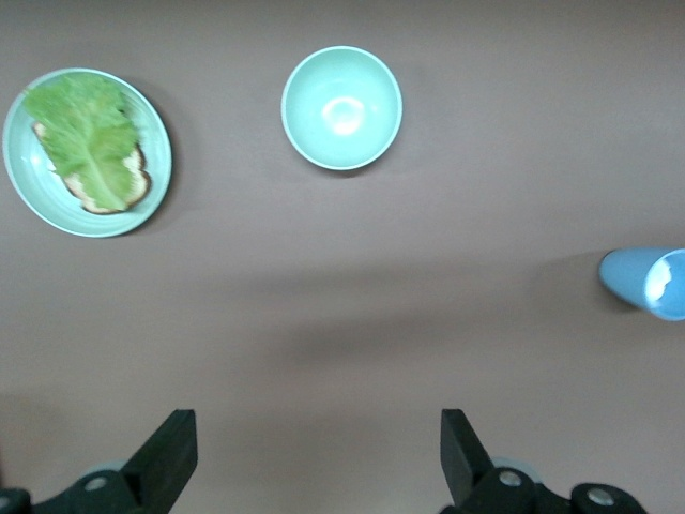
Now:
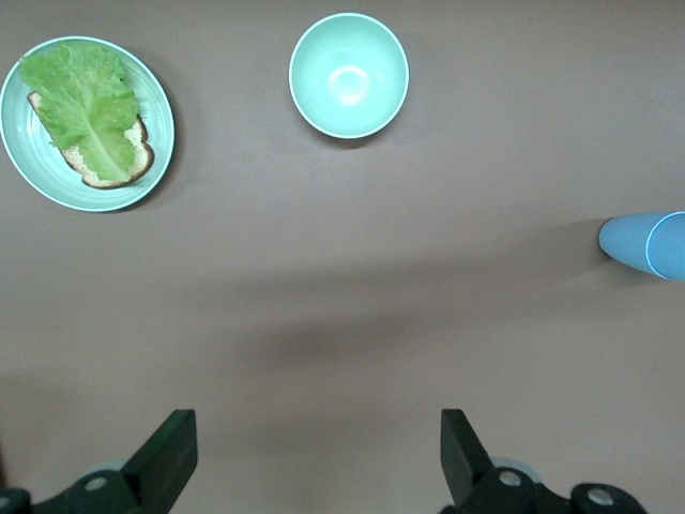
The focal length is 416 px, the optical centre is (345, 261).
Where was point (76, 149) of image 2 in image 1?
[76, 176]
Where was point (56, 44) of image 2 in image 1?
[59, 76]
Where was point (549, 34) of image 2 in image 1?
[549, 64]
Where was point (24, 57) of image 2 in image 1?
[28, 89]
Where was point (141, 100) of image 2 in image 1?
[140, 128]
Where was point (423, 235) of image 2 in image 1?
[418, 264]
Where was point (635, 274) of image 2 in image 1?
[638, 308]
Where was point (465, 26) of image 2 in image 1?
[462, 56]
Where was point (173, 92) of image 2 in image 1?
[171, 121]
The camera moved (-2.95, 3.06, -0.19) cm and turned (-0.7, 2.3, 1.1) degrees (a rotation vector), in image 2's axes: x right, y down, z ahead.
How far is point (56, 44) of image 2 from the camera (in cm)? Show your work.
In image 1: (59, 76)
Lens distortion: small
Without the rotation = (59, 76) rotated by (0.7, -2.3, -1.1) degrees = (28, 70)
Disparity in x = 28 - 56 = -28 px
Pixels from centre = 28 - 345 = -317 px
Depth = (focal length * move right - pixels from centre * move ahead) / disparity = (416 * (-2.95) - (-317) * (-0.19)) / (-28) = (-1227.2 - 60.23) / (-28) = -1287.43 / (-28) = 46.0 cm
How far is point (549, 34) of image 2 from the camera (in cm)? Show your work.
In image 1: (549, 64)
Lens distortion: small
Without the rotation = (549, 64) rotated by (0.7, -2.3, -1.1) degrees = (526, 58)
Disparity in y = 58 - 34 = 24 px
Pixels from centre = 58 - 261 = -203 px
Depth = (focal length * move down - pixels from centre * move ahead) / disparity = (416 * 3.06 - (-203) * (-0.19)) / 24 = (1272.96 - 38.57) / 24 = 1234.39 / 24 = 51.4 cm
